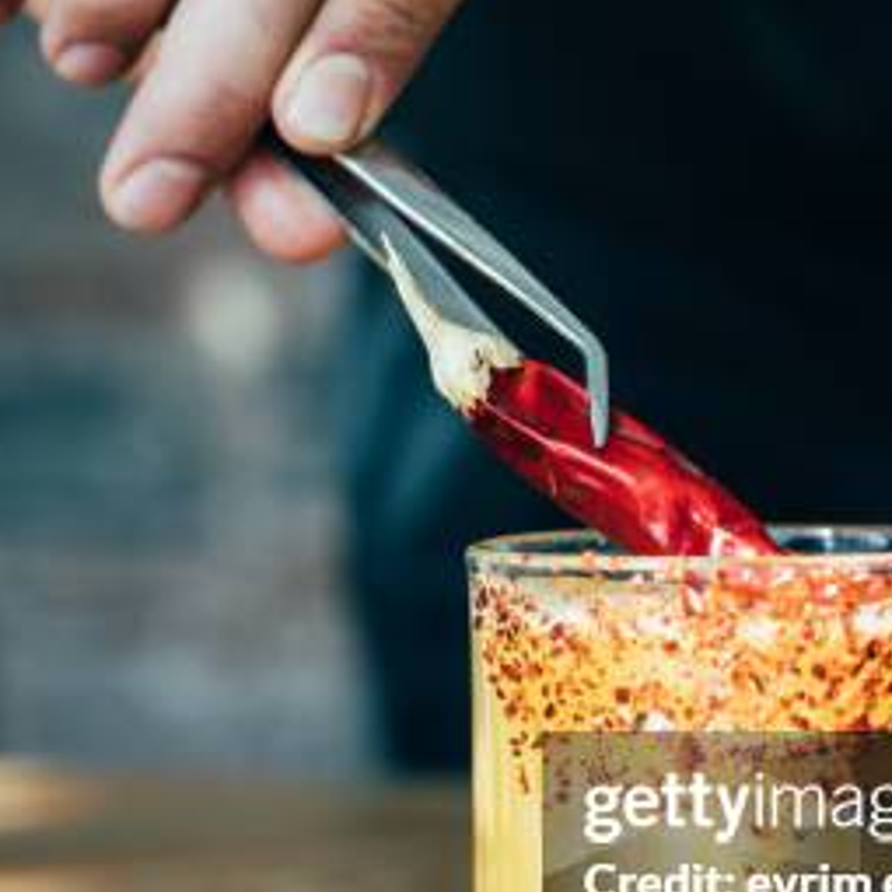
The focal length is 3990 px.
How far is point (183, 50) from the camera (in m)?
0.633
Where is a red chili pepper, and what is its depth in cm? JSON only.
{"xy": [613, 470], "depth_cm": 58.3}
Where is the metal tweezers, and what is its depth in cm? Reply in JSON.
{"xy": [418, 222], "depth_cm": 60.8}
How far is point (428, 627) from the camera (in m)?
1.160
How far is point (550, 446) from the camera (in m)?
0.583
